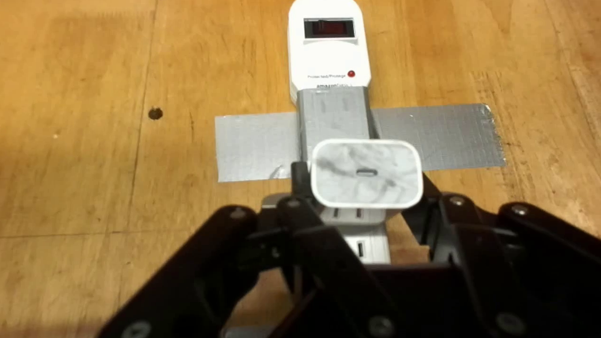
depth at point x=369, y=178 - 5 inches
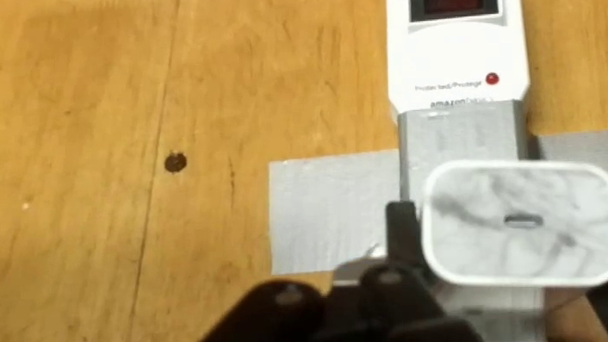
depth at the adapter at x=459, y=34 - 9 inches
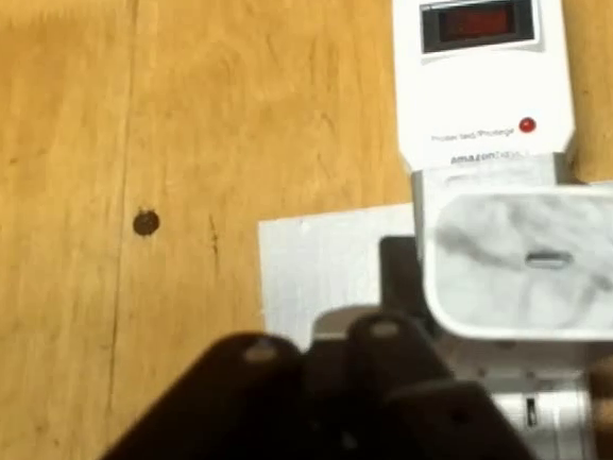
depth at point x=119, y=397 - 10 inches
